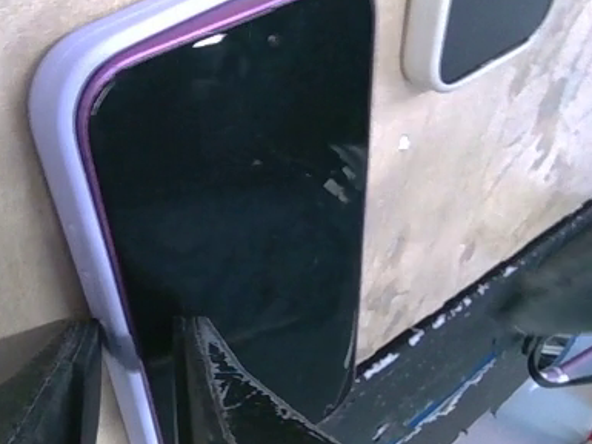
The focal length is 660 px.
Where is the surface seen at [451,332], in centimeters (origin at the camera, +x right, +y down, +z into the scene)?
(7.3, 5.3, 33.7)

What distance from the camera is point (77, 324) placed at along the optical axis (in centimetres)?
13.0

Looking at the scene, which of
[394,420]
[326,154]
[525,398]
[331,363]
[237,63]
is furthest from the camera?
[525,398]

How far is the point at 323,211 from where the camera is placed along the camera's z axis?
6.51 inches

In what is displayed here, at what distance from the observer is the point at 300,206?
0.158 m

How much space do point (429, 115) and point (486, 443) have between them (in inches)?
12.33

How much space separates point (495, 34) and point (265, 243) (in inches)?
4.49

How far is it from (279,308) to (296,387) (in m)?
0.040

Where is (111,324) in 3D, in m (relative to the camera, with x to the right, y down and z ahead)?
(-0.039, 0.022, 0.136)

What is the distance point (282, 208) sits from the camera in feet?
0.503

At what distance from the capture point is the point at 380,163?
0.726 ft

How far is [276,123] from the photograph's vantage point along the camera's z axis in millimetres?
138

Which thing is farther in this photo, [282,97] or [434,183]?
[434,183]

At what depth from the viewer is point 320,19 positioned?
13.2 centimetres

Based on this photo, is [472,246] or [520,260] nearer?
[472,246]

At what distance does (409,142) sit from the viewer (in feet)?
0.755

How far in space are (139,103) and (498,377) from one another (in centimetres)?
36.4

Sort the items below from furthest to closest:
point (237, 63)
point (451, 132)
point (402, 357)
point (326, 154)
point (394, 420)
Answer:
point (394, 420)
point (402, 357)
point (451, 132)
point (326, 154)
point (237, 63)

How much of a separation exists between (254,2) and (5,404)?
3.22 inches

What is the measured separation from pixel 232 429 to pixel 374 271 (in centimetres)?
17.2

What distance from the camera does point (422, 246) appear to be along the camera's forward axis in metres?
0.277

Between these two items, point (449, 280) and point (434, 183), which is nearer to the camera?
point (434, 183)

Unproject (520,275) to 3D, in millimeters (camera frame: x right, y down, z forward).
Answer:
(120, 29, 389)
